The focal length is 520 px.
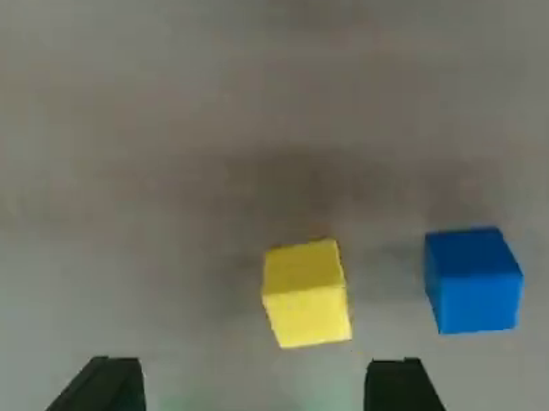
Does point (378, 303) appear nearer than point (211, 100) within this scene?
No

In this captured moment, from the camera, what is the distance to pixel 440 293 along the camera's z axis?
32.5 centimetres

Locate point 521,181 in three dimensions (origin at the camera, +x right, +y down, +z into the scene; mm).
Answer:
(161, -16, 334)

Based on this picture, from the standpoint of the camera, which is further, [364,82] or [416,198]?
[416,198]

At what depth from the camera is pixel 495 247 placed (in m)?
0.337

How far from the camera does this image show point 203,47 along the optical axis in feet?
0.965

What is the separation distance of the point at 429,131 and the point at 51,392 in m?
0.389

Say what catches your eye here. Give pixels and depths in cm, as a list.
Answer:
- yellow cube [304, 291]: 32.4 cm

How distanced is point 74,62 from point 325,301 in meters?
0.205

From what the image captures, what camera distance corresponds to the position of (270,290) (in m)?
0.332

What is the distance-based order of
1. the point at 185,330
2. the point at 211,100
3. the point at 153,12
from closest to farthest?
the point at 153,12 < the point at 211,100 < the point at 185,330

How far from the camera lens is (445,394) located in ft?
1.475

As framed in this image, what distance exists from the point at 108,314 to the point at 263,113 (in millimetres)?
209

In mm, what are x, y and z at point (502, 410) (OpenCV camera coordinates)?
(206, 185, 461)

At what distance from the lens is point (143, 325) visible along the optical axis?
0.415m

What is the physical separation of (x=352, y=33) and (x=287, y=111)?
59 mm

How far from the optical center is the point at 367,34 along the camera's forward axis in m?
0.286

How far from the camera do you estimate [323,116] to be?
1.029 feet
